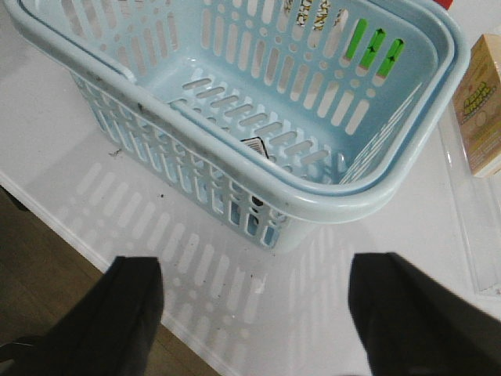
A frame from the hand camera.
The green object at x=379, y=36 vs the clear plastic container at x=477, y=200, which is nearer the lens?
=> the green object
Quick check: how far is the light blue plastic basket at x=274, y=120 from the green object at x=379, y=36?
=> 0.156 m
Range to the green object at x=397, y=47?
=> 0.348 m
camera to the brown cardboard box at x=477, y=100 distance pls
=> 0.465 m
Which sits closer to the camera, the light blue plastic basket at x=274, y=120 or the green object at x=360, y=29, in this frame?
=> the green object
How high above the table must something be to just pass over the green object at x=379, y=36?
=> 0.150 m
